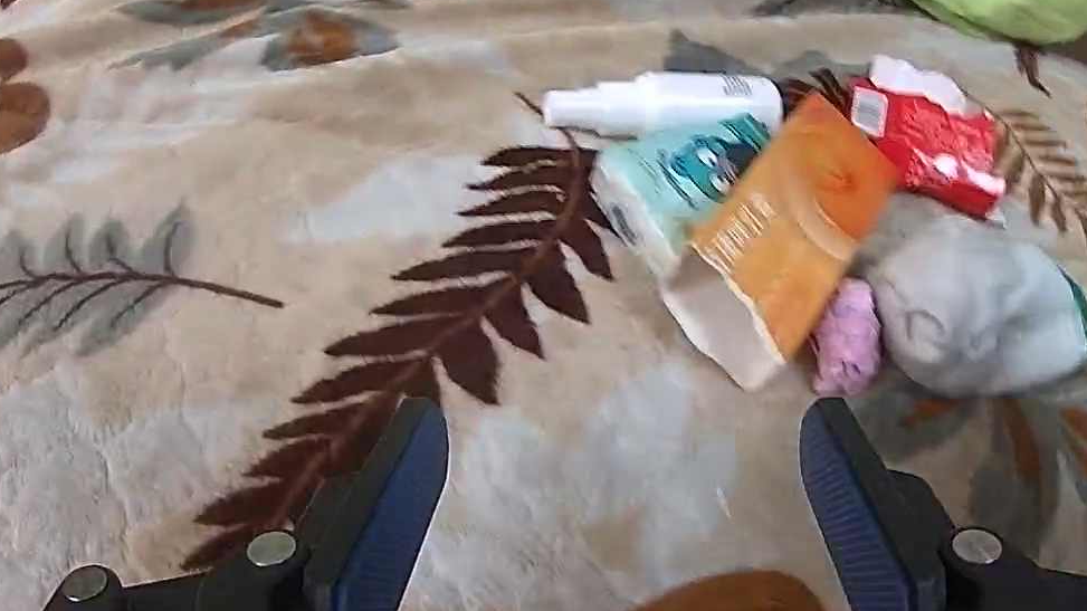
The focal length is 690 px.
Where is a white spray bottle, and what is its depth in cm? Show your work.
Position in the image: (661, 97)
Opposite edges: (542, 109), (782, 100)
Size in the image = sqrt((782 - 542)^2 + (109 - 100)^2) = 240 px
Physical size ≈ 10.1 cm
Distance = focal length * physical size / size in the image = 690 * 10.1 / 240 = 29.0 cm
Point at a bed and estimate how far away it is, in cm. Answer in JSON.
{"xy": [72, 180], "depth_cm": 18.9}
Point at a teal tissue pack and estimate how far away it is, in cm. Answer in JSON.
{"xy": [683, 185], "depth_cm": 23.2}
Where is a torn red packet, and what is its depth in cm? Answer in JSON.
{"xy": [936, 142], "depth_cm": 32.6}
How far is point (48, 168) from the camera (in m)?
0.19
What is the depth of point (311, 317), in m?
0.18
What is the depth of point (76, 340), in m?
0.15
